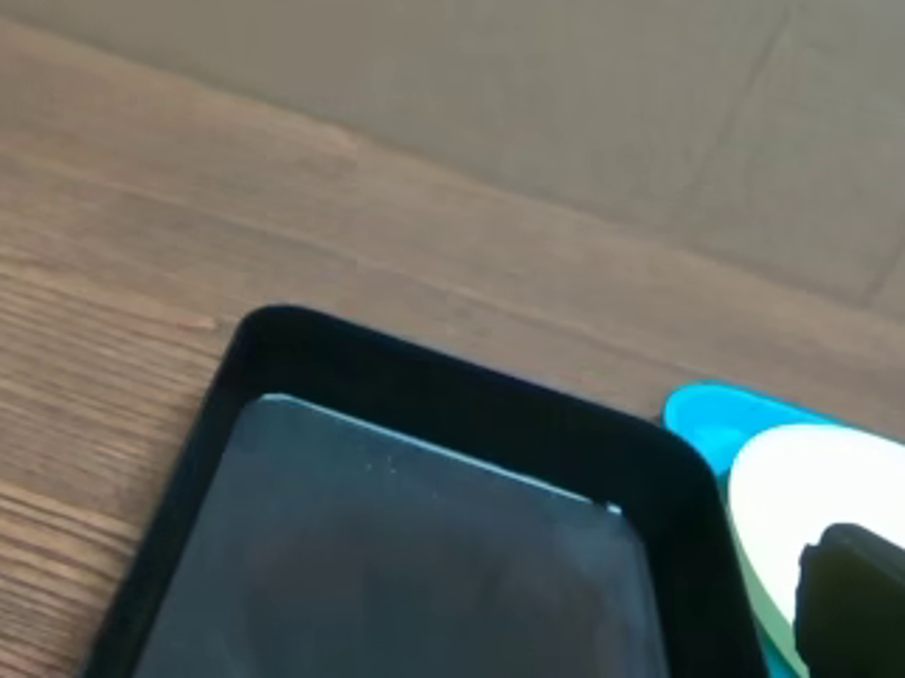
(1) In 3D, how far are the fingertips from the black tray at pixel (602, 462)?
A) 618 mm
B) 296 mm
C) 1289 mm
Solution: B
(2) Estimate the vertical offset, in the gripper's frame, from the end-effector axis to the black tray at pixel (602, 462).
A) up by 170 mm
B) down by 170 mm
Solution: B
